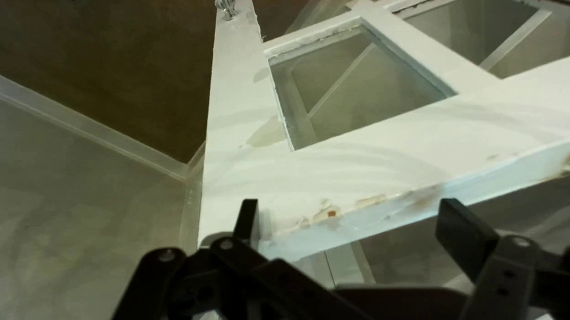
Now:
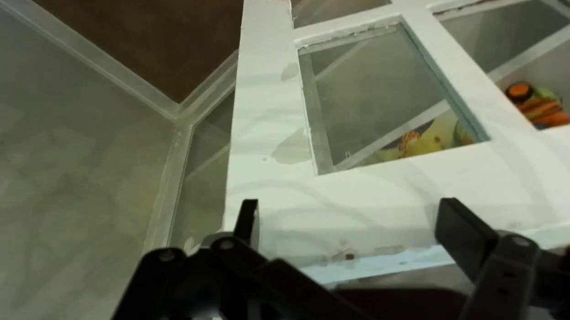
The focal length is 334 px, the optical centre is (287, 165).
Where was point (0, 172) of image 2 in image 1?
[26, 256]
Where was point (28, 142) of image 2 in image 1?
[49, 223]
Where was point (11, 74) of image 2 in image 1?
[29, 163]
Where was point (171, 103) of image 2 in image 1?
[179, 164]
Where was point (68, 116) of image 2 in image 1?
[84, 193]
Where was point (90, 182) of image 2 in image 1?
[111, 252]
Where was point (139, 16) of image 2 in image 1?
[139, 91]
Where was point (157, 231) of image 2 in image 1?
hidden
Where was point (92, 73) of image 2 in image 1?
[102, 150]
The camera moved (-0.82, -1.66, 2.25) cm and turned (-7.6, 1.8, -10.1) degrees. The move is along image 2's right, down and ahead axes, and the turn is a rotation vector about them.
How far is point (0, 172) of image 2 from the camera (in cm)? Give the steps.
Match in image 1: (26, 256)
Lens distortion: small
With the camera's turn undone = (26, 256) rotated by (7.6, -1.8, 10.1) degrees = (5, 164)
Parallax in y = 164 - 172 = -8 px, too small to triangulate
Depth ~ 69.8 cm
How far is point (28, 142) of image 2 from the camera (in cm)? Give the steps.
Match in image 1: (49, 223)
Lens distortion: small
With the camera's turn undone = (49, 223) rotated by (7.6, -1.8, 10.1) degrees = (32, 135)
Parallax in y = 135 - 142 = -7 px, too small to triangulate
Depth ~ 77.1 cm
